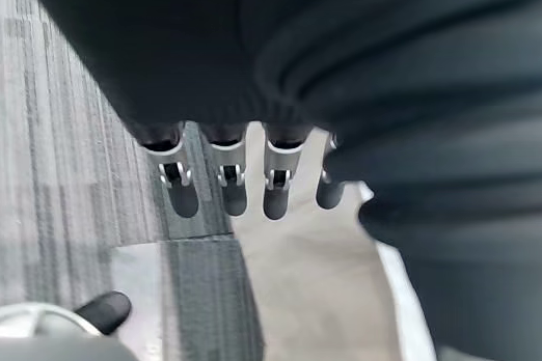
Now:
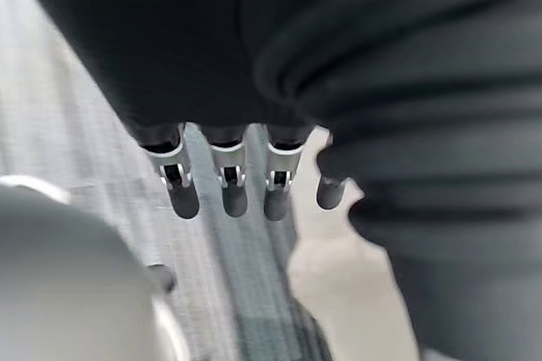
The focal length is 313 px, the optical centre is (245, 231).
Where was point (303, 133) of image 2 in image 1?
on the gripper
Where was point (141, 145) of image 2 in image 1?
on the gripper
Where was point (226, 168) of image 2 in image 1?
on the gripper
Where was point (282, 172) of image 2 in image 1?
on the gripper
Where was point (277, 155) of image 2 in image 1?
on the gripper
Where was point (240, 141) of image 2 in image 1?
on the gripper
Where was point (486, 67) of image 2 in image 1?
on the gripper
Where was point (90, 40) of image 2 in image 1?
on the gripper
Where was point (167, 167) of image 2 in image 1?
on the gripper
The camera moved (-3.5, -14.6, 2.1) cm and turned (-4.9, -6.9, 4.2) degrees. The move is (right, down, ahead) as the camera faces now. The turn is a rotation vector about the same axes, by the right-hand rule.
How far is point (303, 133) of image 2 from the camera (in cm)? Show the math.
Same point in image 1: it moves with the camera, so can't triangulate
Depth ≈ 12.8 cm
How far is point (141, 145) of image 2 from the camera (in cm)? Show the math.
Same point in image 1: it moves with the camera, so can't triangulate
Depth ≈ 11.7 cm
